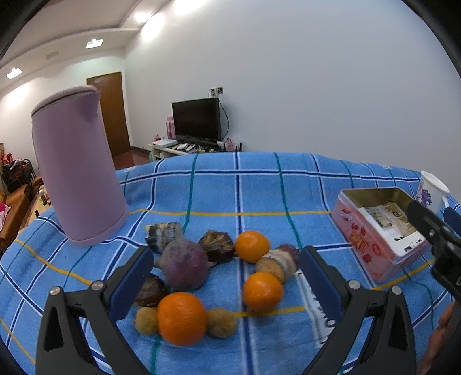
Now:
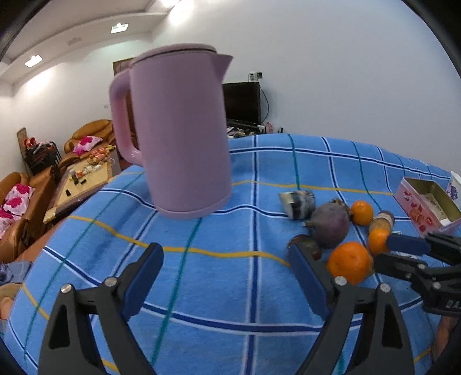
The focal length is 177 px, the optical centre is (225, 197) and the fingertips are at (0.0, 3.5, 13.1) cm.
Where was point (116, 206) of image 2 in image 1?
[40, 232]
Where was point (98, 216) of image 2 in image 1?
[27, 240]
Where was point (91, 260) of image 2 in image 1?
[19, 274]
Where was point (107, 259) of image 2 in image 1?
[28, 275]
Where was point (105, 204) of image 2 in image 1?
[34, 230]
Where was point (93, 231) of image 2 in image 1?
[23, 252]
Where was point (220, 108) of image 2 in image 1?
[101, 147]
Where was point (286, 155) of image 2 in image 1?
[185, 179]
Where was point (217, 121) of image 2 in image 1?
[98, 160]
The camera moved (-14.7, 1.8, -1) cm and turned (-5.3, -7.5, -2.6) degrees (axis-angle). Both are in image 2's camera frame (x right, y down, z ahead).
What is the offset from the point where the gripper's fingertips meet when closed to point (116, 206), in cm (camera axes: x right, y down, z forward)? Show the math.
Match in image 1: (40, 232)
Lens distortion: too large to triangulate
Depth by eye ≈ 24.0 cm
Right of the camera ≈ -17.1 cm
Down from the camera ≈ 1.3 cm
From the fingertips = (right, down, depth) − fingertips = (-17.1, 1.3, 24.0) − (0.0, 3.5, 13.1) = (-17.1, -2.2, 10.9) cm
Between the fingers? no
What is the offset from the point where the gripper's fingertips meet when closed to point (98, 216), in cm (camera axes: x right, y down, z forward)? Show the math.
Match in image 1: (27, 240)
Lens distortion: too large to triangulate
Depth by eye ≈ 21.3 cm
Right of the camera ≈ -19.0 cm
Down from the camera ≈ 2.9 cm
From the fingertips = (right, down, depth) − fingertips = (-19.0, 2.9, 21.3) − (0.0, 3.5, 13.1) = (-19.0, -0.6, 8.2) cm
Between the fingers? no
